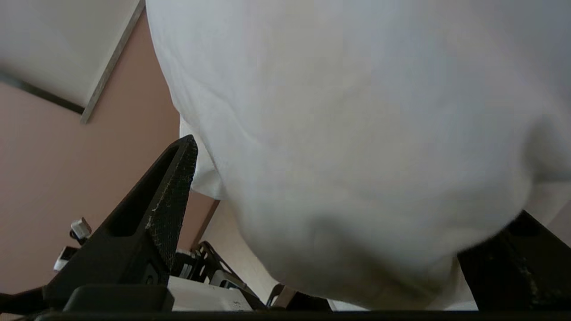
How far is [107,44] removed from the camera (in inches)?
58.59

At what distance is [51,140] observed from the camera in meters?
1.510

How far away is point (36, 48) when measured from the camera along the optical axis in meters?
1.391

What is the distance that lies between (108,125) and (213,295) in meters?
1.427

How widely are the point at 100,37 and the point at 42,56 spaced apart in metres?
0.285

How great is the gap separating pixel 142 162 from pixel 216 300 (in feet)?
4.574

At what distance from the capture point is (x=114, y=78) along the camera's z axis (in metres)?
1.539

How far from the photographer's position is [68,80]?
1468 mm

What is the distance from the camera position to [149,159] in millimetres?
1693

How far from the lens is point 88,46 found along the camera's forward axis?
1463 millimetres

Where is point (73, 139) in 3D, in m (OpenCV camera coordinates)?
(-1.160, -0.115, 1.544)

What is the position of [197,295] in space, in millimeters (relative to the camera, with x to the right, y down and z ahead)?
(-160, 242, 512)

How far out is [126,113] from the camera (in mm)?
1602

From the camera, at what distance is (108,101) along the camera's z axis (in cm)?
155.4

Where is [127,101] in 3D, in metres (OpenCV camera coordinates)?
(-0.886, -0.330, 1.590)
